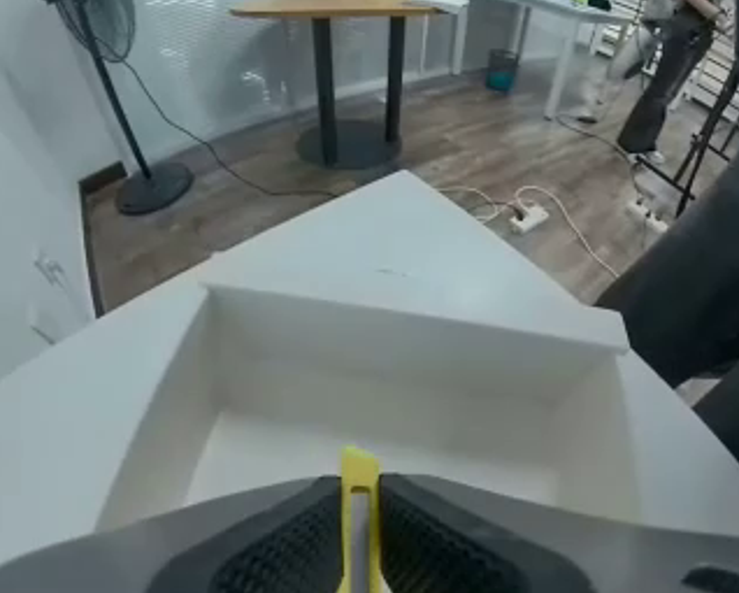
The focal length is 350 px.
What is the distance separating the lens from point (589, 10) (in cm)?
153.3

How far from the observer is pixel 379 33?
196.2cm

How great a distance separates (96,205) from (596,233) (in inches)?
95.33

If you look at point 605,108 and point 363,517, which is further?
point 605,108

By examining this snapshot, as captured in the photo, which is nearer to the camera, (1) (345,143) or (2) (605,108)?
(1) (345,143)

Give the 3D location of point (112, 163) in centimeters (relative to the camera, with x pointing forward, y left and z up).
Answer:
(157.5, 138.0, 72.8)

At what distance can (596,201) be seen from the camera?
1.519 m

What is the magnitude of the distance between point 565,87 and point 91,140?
3.297 metres

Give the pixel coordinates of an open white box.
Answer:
(403, 354)

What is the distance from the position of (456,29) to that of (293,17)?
1.838m

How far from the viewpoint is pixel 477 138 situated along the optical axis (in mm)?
1829

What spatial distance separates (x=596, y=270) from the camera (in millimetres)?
1254

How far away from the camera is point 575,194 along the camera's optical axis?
1.545 meters

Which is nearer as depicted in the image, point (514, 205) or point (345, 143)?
point (514, 205)

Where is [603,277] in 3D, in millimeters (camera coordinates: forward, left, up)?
(1234, -912, 76)

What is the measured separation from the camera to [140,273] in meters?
1.247

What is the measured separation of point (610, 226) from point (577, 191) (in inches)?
9.95

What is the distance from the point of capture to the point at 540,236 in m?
1.362
